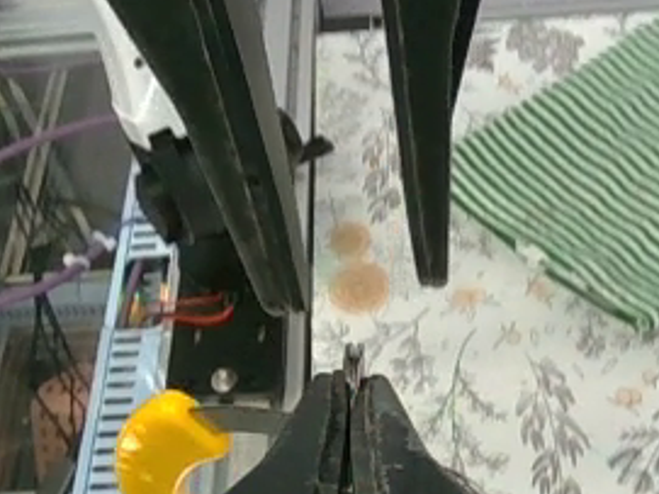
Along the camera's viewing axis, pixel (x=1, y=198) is 27 inches out.
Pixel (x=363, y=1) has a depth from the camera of 32 inches.
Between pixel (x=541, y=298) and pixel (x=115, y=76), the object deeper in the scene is pixel (x=541, y=298).
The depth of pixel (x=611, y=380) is 21 inches.
